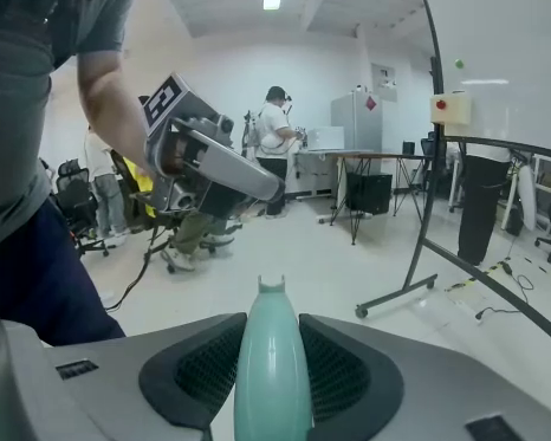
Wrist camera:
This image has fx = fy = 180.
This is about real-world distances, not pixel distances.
The direct distance between point [289, 80] and point [245, 110] works out to 0.97 m.
The distance from the camera to point [415, 104] is 2.92 m.
In terms of distance to the camera, between point [368, 294] and point [399, 124] the larger belongs to point [399, 124].
The estimated depth of point [315, 106] from the camera is 2.96 m.
Of point [245, 110] and point [142, 292], the one farther from the camera is point [245, 110].
Going straight from point [315, 106] to point [415, 104] covers 2.35 m.
The z-distance from the camera to point [289, 80] is 2.76 m.
